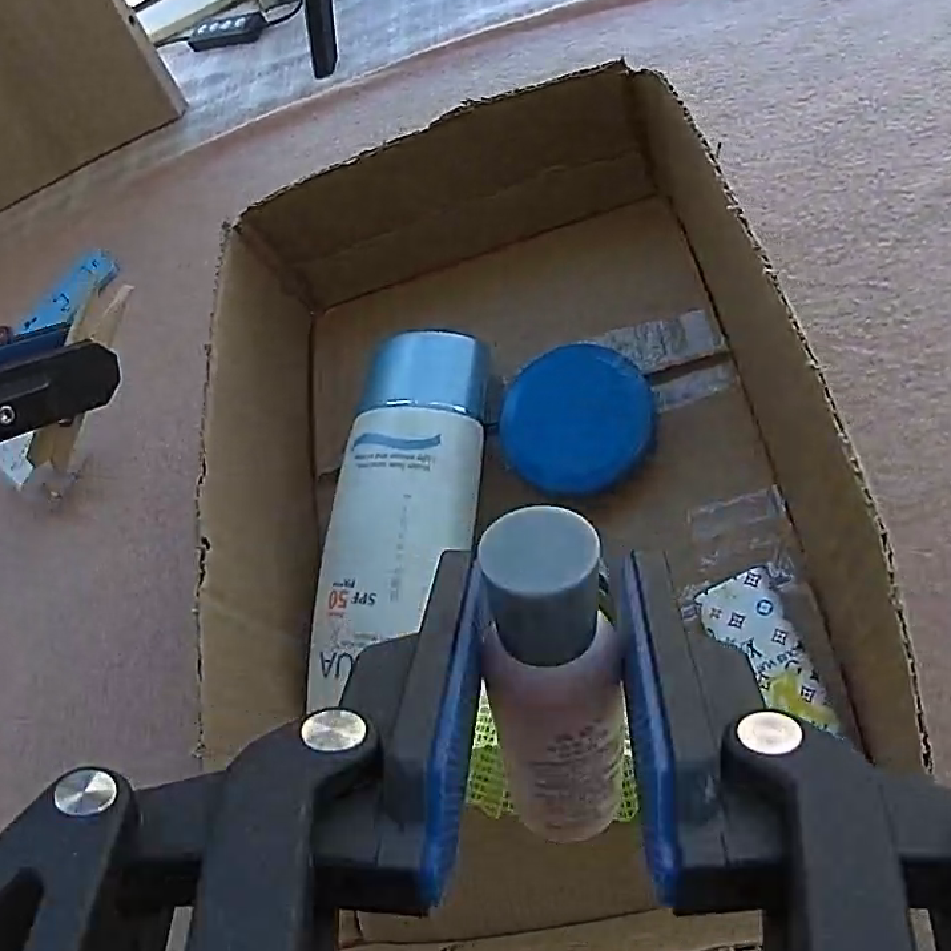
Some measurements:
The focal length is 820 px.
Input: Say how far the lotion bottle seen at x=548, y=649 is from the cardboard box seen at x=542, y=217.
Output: That's roughly 0.234m.
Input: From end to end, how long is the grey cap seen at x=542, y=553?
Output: Best guess, 0.021m.
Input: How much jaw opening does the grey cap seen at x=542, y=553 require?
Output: I'd put it at 0.013m.
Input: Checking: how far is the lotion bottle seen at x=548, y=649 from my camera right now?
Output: About 0.099m from the camera.
